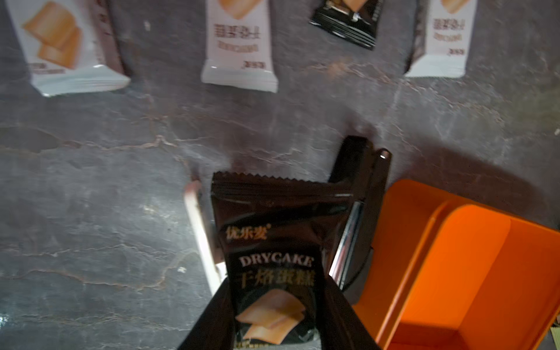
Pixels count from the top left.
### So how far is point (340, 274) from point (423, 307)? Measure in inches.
roughly 6.0 inches

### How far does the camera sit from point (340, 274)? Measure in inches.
roughly 7.0 inches

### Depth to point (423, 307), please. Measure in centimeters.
roughly 24.0 centimeters

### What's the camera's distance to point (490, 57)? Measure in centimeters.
roughly 18.5 centimeters

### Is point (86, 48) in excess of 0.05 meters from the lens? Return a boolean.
true

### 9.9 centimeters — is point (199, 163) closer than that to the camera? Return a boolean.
false

